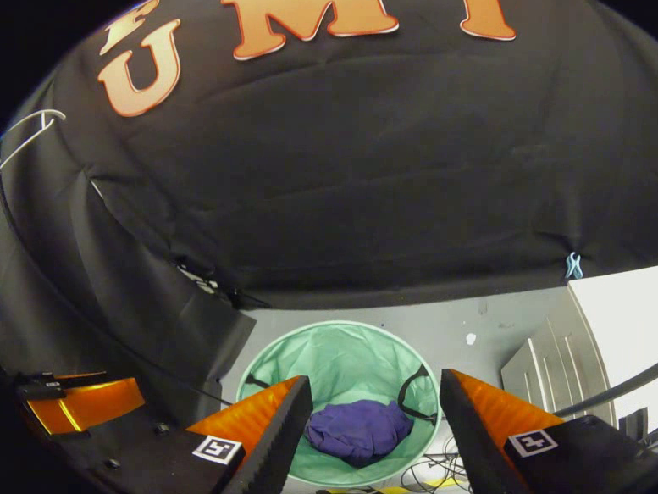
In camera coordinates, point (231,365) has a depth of 1.001 metres.
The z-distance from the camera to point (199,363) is 0.902 metres.
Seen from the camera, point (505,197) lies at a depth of 0.685 metres.
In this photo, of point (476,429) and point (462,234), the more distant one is point (462,234).
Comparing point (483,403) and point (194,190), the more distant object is point (194,190).
